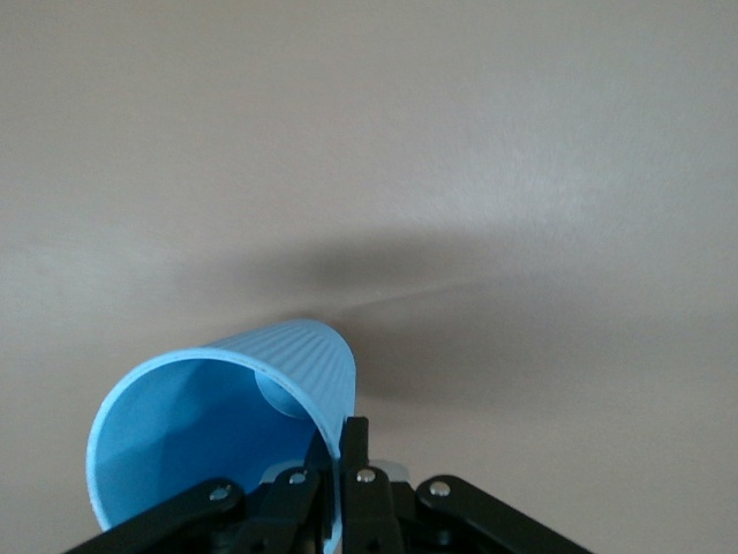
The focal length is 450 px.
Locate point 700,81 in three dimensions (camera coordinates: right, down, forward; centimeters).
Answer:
(16.5, -9.9, 22.3)

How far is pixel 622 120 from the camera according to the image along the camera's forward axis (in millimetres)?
230

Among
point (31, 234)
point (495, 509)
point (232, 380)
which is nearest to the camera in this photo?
point (495, 509)

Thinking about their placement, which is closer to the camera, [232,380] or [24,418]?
[232,380]

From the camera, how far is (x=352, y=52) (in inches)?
9.80

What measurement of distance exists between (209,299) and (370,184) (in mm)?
124

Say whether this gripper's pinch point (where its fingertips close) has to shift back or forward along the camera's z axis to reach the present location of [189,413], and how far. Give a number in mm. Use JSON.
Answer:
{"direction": "forward", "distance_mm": 23}

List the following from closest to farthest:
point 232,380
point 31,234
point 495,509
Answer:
point 495,509 → point 232,380 → point 31,234

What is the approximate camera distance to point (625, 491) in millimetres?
251

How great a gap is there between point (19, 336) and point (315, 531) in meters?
0.303

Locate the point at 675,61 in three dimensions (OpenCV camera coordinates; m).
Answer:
(0.153, -0.110, 0.223)

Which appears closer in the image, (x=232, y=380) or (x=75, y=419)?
(x=232, y=380)

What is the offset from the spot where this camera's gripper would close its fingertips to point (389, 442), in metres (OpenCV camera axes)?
(0.021, 0.040, 0.108)

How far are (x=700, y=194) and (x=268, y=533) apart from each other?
10.02 inches

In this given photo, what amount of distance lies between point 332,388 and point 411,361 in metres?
0.107

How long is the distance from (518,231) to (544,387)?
0.090m

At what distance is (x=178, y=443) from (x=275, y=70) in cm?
20.4

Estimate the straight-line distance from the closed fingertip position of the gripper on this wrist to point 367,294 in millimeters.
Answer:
112

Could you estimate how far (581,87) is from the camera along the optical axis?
0.760 ft

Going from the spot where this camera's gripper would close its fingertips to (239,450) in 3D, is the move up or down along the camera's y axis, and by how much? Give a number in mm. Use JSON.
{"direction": "down", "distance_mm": 19}

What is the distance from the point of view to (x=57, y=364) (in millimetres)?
305

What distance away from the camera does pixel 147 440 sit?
0.529 feet

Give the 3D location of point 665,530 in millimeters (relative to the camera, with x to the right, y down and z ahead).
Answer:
(166, 142, 250)

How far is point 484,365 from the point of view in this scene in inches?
10.10

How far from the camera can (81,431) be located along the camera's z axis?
308mm

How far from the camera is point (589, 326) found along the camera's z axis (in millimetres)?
245

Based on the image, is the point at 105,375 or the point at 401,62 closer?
the point at 401,62
